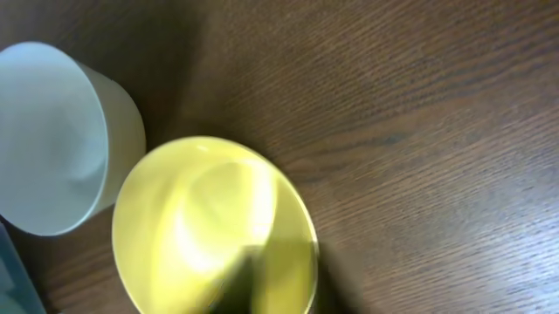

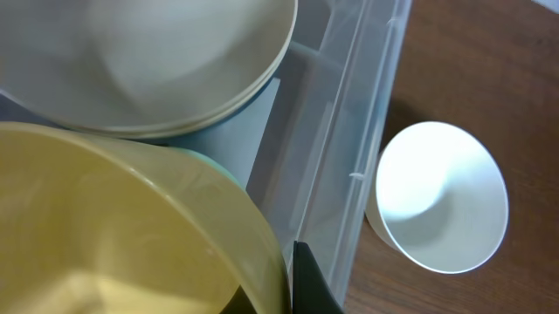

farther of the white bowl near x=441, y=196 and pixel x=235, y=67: The white bowl near x=441, y=196
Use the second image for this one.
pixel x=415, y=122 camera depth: 0.293 m
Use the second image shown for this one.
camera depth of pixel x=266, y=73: 0.175 m
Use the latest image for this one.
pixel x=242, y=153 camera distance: 0.245 m
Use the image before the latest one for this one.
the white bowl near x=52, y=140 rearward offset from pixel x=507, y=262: 0.071 m
